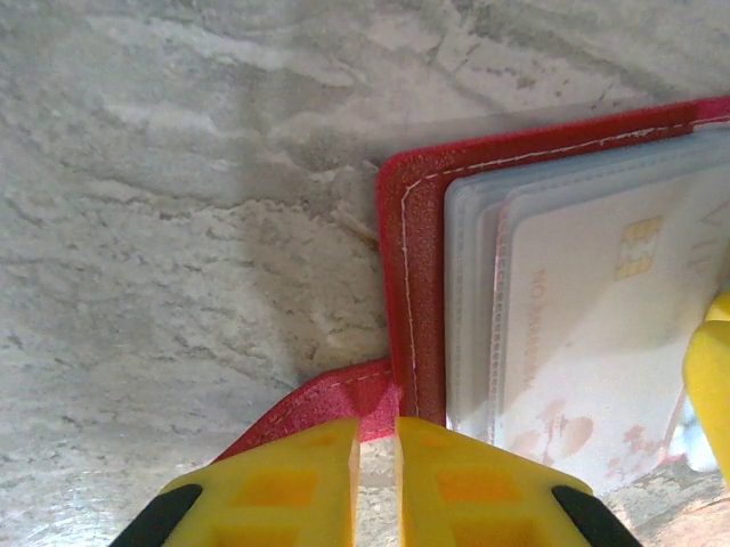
Please tell me the depth of the point at (561, 360) as seen from the camera. In centimetres, please. Tell me briefly.

Depth: 9 centimetres.

Which is the more distant of the point at (99, 517) and the point at (530, 484)? Tell me briefly.

Farther: the point at (99, 517)

If you stretched a string from the point at (99, 517) straight to the point at (530, 484), how long would it be (centimetres)? Tell me briefly.

Approximately 9 centimetres.

Tell which is farther away: the point at (154, 130) or the point at (527, 307). Answer in a sentence.

The point at (527, 307) sits farther back.

